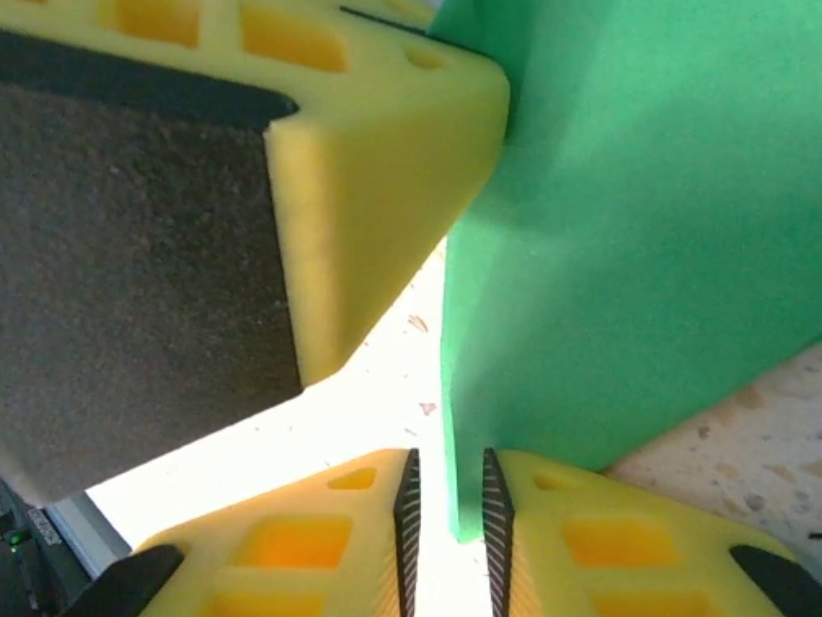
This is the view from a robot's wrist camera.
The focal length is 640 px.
fingertips → the paper seen at (x=702, y=172) - 5.6 cm
